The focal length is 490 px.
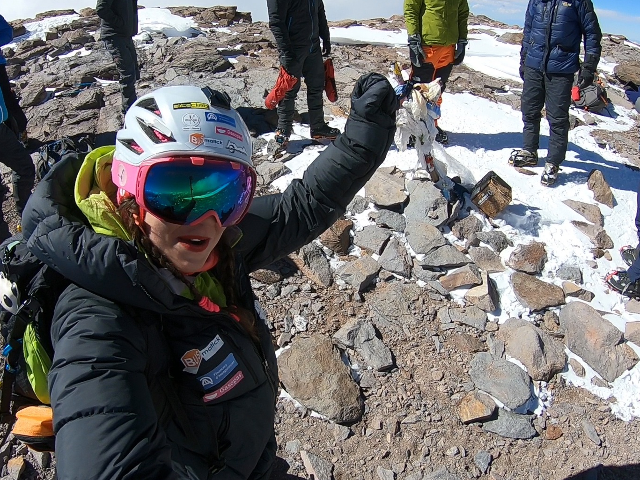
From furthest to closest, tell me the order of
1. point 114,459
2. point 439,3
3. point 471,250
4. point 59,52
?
point 59,52, point 439,3, point 471,250, point 114,459

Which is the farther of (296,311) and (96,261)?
(296,311)

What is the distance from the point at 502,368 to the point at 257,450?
344cm

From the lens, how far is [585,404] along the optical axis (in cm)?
495

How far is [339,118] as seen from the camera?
8.71m

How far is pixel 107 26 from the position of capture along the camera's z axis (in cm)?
844

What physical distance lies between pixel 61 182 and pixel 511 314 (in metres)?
4.94

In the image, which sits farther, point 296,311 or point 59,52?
point 59,52

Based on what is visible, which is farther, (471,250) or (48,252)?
(471,250)

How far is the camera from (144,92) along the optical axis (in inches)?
396

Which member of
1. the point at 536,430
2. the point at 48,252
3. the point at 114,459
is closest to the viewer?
the point at 114,459

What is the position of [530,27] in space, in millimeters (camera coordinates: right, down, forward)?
(2889, -2936, 7210)

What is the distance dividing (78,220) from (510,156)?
23.3 ft

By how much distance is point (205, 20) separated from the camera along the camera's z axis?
16.6 m

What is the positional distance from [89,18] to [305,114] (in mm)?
11986

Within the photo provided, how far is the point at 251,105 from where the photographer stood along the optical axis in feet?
30.1

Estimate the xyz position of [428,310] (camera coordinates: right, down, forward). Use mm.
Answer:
(1184, 782, 5552)

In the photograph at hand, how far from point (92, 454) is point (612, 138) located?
9991 millimetres

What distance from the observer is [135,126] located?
1886mm

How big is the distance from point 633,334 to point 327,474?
3.68 m

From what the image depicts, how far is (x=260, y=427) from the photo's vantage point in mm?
2281

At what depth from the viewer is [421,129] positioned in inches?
265

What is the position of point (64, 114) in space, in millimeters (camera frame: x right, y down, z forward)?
(-4918, -2400, 9242)
